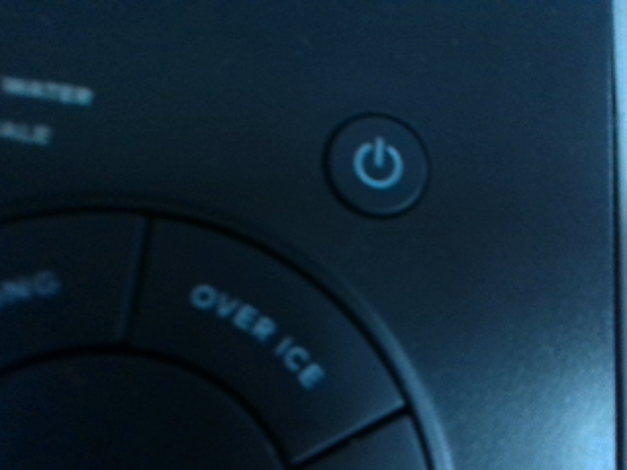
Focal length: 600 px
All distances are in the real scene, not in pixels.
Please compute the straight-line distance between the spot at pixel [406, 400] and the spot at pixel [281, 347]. Roughly 1.4 centimeters.
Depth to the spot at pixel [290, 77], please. 6.8 centimeters or so.
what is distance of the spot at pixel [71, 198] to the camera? 6.0 centimeters from the camera.
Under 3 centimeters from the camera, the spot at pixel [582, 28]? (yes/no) no
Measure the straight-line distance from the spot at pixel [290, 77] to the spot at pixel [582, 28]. approx 4.0 centimeters
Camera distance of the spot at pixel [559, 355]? It's roughly 6.8 centimeters from the lens.
